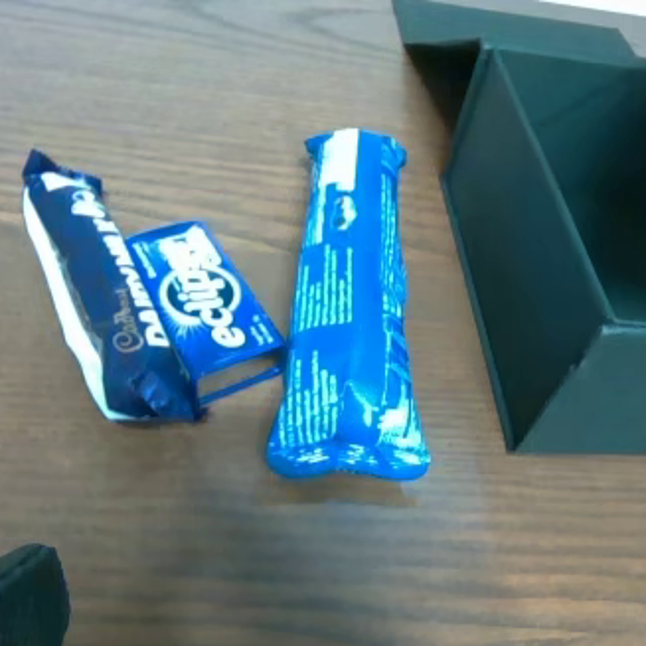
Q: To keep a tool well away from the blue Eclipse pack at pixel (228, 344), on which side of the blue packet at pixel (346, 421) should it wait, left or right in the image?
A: right
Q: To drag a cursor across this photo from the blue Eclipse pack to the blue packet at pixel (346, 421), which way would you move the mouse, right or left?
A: right
